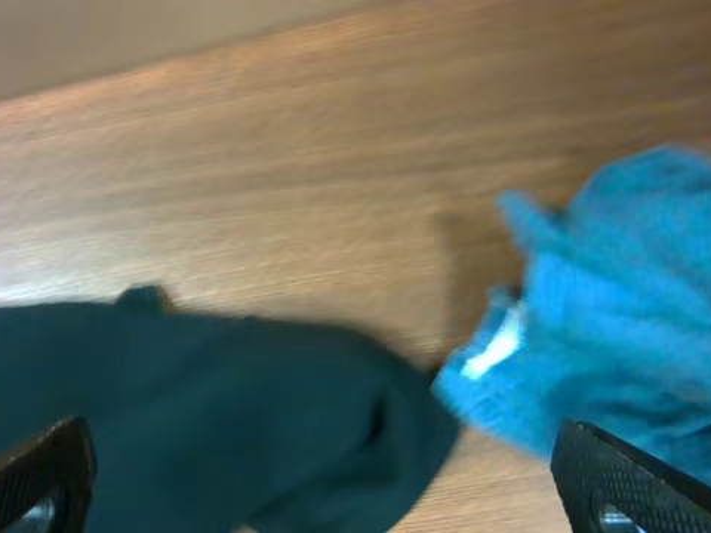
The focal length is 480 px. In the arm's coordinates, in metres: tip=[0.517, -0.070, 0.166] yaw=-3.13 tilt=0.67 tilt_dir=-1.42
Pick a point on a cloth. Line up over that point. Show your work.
Cloth: pixel (268, 427)
Where the gripper would land: (368, 401)
Gap right in the image ~ -0.055 m
Gap up in the image ~ -0.014 m
Image right, in the arm's axes = (cos(yaw), sin(yaw)) = (cos(-3.13), sin(-3.13)) = (-1.000, -0.012)
Image up, in the arm's axes = (-sin(yaw), cos(yaw)) = (0.012, -1.000)
Move = gap right * image right + gap up * image up = -0.055 * (-1.000, -0.012) + (-0.014) * (0.012, -1.000) = (0.055, 0.015) m
Target = tip + move = (0.517, -0.070) + (0.055, 0.015) = (0.572, -0.055) m
Length of the move = sqrt(0.055**2 + 0.015**2) = 0.057 m
Lined up before the move (within 0.02 m)? 0.057 >= 0.02, so no
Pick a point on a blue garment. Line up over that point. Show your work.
Blue garment: pixel (662, 354)
Where the gripper would land: (368, 401)
Gap right in the image ~ 0.124 m
Gap up in the image ~ 0.023 m
Image right, in the arm's axes = (cos(yaw), sin(yaw)) = (cos(-3.13), sin(-3.13)) = (-1.000, -0.012)
Image up, in the arm's axes = (-sin(yaw), cos(yaw)) = (0.012, -1.000)
Move = gap right * image right + gap up * image up = 0.124 * (-1.000, -0.012) + 0.023 * (0.012, -1.000) = (-0.124, -0.024) m
Target = tip + move = (0.517, -0.070) + (-0.124, -0.024) = (0.393, -0.094) m
Length of the move = sqrt((-0.124)**2 + (-0.024)**2) = 0.126 m
Lined up before the move (within 0.02 m)? 0.126 >= 0.02, so no
